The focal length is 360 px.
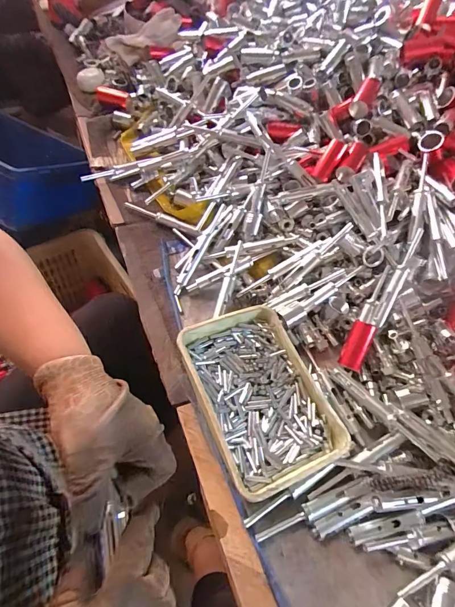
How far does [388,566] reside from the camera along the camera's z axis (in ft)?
1.215

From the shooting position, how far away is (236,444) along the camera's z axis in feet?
1.296

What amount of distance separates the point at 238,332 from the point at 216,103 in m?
0.462

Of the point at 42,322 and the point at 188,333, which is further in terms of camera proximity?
the point at 188,333

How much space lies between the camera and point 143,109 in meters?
0.726

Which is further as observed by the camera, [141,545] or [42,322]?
[42,322]

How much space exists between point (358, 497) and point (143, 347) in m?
0.450

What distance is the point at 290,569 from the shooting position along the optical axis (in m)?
0.354

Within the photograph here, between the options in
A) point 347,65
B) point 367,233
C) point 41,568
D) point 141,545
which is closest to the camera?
point 141,545

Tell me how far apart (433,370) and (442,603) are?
0.225 m

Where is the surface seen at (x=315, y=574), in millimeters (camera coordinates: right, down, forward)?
(87, 267, 355)

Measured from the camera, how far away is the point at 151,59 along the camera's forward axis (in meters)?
0.734

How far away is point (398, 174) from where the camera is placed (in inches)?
21.29

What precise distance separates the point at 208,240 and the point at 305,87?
0.328 m

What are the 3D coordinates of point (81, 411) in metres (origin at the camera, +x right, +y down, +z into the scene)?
(-0.111, 0.082, 0.275)

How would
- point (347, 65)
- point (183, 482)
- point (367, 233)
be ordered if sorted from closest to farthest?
point (367, 233) → point (347, 65) → point (183, 482)

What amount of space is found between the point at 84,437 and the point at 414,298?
43.2 cm

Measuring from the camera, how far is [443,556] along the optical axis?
360mm

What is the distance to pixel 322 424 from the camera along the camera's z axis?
1.361 feet

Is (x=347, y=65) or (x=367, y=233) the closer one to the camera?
(x=367, y=233)

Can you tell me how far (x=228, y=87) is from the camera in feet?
2.145

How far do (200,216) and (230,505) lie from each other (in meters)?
0.405

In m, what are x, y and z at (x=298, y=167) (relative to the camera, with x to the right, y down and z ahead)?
(0.109, -0.210, 0.554)
